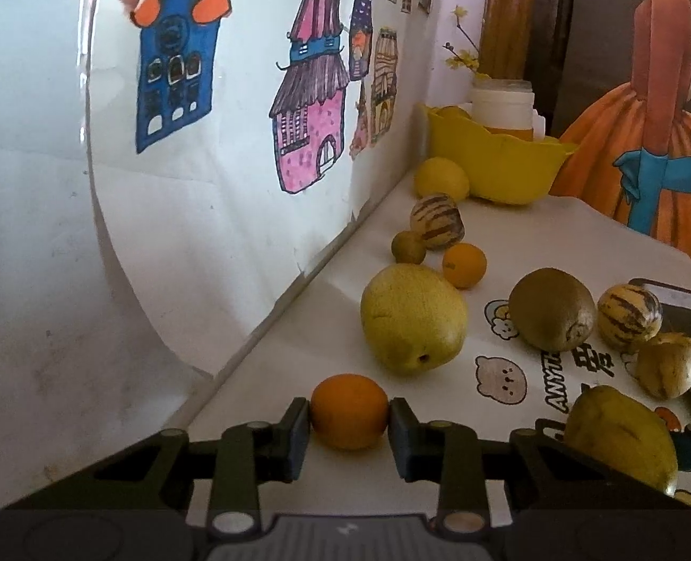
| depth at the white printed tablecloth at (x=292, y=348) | 20.9cm |
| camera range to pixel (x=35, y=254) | 7.7cm |
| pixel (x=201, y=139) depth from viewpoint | 12.6cm |
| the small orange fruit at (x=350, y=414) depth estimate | 14.1cm |
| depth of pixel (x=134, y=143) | 9.9cm |
